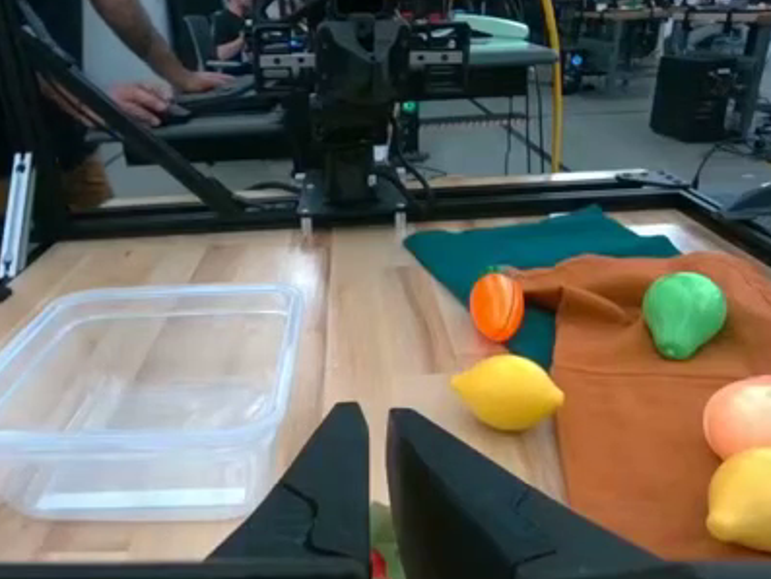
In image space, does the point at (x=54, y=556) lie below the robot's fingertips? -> Yes.
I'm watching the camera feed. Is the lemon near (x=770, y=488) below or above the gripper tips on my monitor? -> The lemon near (x=770, y=488) appears below the gripper tips in the camera image.
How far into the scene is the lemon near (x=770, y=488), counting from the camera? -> The lemon near (x=770, y=488) sits about 26.5 cm away.
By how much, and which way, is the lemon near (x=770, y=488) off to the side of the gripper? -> Just about 18.7 cm to the right.
